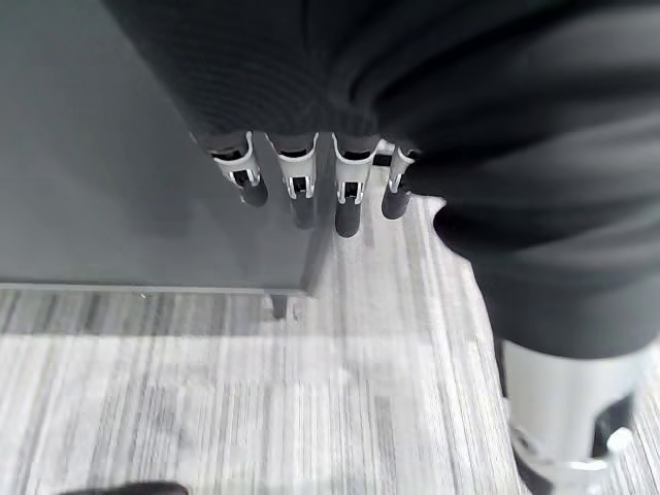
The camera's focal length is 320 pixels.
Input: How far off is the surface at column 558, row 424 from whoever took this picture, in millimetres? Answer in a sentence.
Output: In camera coordinates, the surface at column 558, row 424 has a depth of 72 mm.
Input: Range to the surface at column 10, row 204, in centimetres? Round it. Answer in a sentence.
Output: From where the picture was taken, the surface at column 10, row 204 is about 23 cm away.
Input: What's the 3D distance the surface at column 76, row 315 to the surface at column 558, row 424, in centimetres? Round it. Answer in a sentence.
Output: The vector from the surface at column 76, row 315 to the surface at column 558, row 424 has a length of 76 cm.
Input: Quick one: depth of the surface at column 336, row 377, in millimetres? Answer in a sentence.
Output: From the viewpoint of this photo, the surface at column 336, row 377 is 703 mm away.
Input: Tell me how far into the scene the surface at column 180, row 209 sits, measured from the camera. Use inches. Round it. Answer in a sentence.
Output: From the lens, the surface at column 180, row 209 is about 9 in away.
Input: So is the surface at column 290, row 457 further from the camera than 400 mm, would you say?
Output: Yes.
